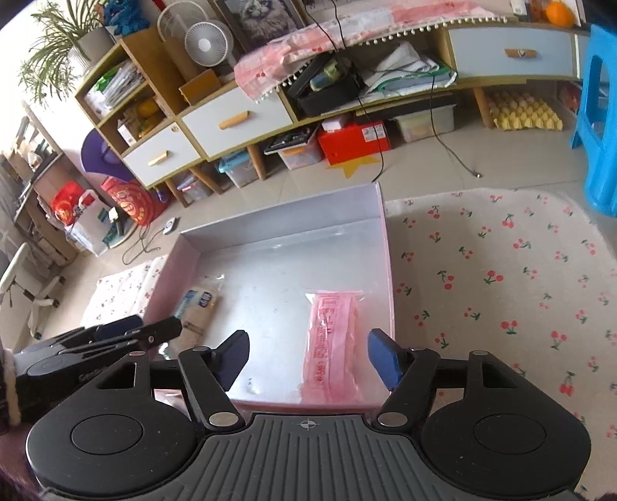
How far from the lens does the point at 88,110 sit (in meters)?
0.802

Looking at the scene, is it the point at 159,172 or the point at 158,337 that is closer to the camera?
the point at 158,337

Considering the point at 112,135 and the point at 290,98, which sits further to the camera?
the point at 112,135

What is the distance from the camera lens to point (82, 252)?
5.670 feet

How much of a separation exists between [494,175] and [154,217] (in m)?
1.487

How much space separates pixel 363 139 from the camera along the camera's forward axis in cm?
86.8

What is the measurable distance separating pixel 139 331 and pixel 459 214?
0.290 metres

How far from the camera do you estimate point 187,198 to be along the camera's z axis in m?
1.242

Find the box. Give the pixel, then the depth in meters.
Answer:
[347,257], 0.273 meters

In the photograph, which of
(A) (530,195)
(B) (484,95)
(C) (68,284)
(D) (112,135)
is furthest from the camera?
(C) (68,284)

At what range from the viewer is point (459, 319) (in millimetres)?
194

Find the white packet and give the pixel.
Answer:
(201, 303)

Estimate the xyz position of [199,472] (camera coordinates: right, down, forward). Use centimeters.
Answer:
(-2.0, 3.7, 3.9)

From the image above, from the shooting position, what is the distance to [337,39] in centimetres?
61.9

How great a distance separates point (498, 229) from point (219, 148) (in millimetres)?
973

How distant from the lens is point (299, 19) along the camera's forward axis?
2.409 ft

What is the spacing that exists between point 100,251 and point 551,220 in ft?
6.736

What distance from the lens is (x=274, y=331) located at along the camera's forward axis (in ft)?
0.834

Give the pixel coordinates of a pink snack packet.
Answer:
[334, 339]

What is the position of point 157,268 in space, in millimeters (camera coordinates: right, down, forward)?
(-233, 3, 399)
